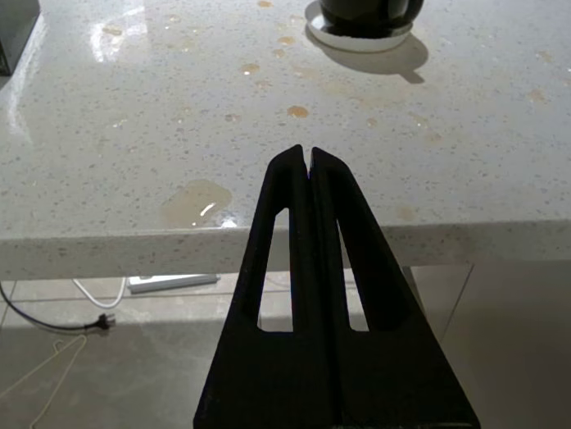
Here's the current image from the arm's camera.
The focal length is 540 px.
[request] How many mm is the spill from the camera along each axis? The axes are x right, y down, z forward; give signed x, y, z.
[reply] -39, 2, 335
